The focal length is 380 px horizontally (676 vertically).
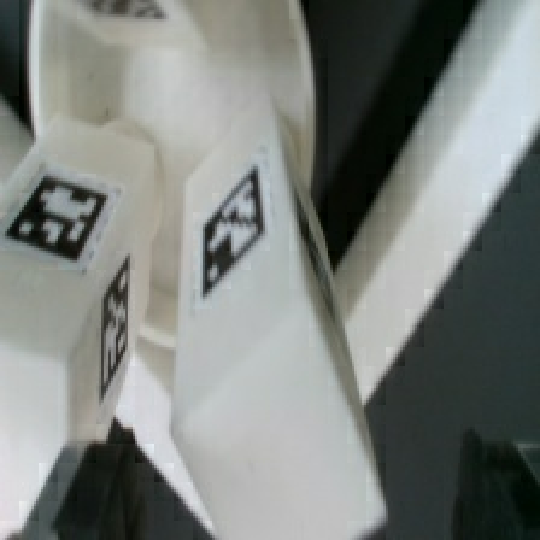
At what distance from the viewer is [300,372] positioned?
0.259 feet

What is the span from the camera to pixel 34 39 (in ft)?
0.443

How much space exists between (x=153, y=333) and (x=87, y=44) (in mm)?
70

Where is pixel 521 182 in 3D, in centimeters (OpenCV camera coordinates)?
(11.0, -2.1, 16.9)

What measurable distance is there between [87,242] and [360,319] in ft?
0.322

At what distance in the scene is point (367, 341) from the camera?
15.3cm

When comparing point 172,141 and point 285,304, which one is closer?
point 285,304

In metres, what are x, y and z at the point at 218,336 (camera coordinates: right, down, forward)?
(-0.013, 0.009, 0.088)

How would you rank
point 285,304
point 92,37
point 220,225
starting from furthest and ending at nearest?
point 92,37
point 220,225
point 285,304

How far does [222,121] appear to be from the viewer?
0.519 ft

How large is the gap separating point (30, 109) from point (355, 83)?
0.141m

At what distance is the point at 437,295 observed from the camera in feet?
0.596

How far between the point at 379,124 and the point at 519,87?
2.01 inches

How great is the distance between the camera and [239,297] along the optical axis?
89 millimetres

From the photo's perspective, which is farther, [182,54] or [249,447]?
[182,54]

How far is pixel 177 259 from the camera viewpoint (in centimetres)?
17.1

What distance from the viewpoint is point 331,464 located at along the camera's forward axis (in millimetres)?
84

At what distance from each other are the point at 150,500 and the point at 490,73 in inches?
7.74

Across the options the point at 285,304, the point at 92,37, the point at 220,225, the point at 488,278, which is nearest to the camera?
the point at 285,304

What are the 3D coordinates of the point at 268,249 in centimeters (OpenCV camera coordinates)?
(-0.1, -0.2, 9.0)

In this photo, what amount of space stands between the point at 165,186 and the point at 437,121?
112mm

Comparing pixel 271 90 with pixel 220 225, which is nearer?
pixel 220 225

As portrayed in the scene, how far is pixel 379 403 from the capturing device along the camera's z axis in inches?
7.67
